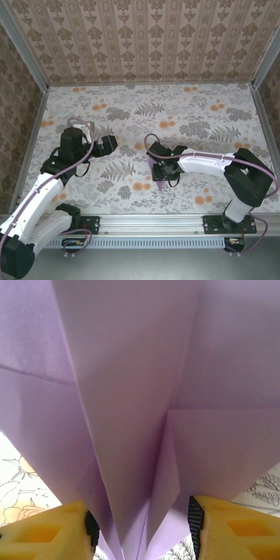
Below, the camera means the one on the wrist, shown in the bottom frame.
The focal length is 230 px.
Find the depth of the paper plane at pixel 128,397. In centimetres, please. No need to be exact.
Approx. 7 centimetres
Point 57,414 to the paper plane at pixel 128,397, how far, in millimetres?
Approx. 31 millimetres
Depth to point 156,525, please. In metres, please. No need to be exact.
Approx. 0.09 metres
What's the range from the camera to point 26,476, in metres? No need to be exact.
Approx. 0.12 metres
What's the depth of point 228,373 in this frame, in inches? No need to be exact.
Approx. 3 inches
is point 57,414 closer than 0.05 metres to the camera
No
